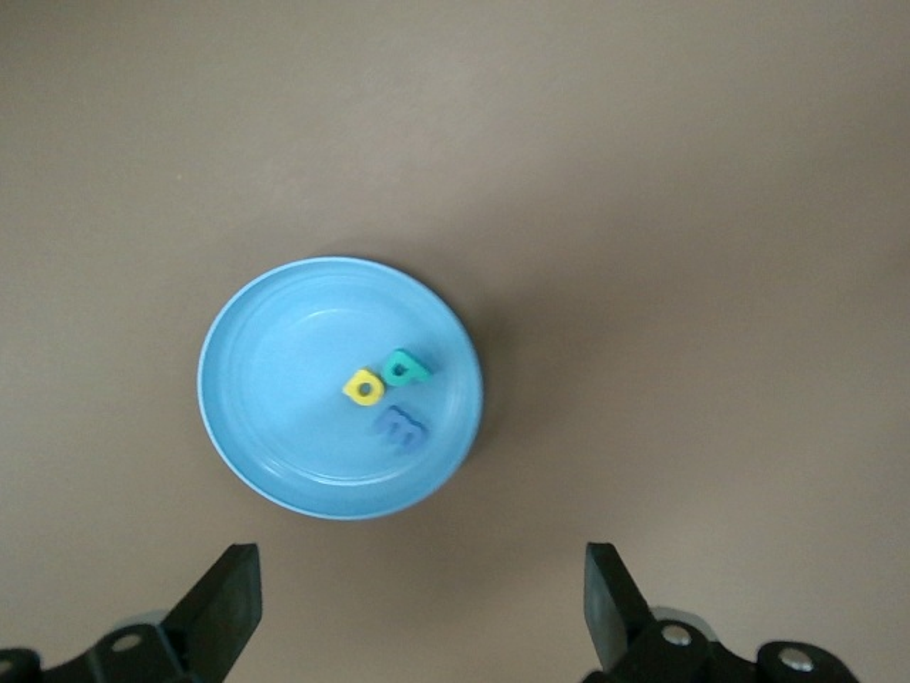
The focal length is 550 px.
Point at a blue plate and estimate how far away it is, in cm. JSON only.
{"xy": [314, 320], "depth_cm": 38.8}
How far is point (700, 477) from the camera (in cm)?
44.4
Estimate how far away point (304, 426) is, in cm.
40.9
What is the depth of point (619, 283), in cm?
39.9
